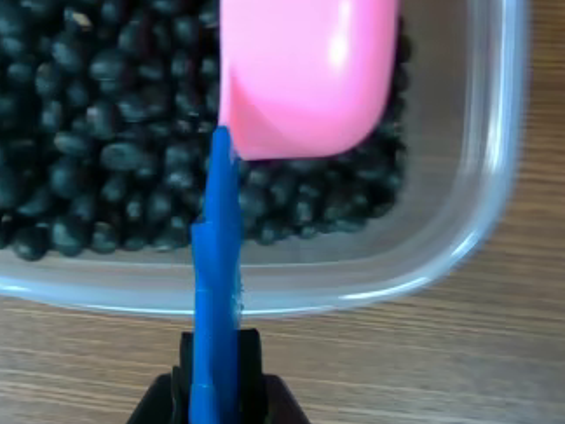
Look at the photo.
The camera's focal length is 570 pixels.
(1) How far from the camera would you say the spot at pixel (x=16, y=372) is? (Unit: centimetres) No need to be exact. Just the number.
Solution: 20
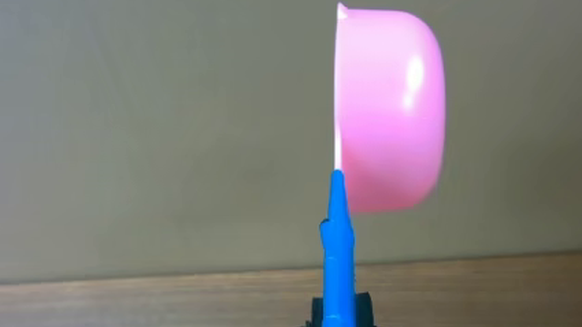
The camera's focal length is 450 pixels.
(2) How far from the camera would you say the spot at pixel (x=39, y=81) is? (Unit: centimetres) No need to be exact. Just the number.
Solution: 45
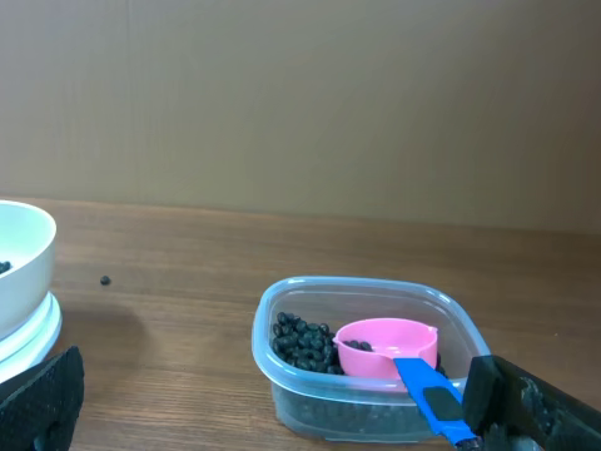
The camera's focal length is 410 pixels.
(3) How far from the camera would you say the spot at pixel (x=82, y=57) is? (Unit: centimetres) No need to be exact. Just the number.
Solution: 53
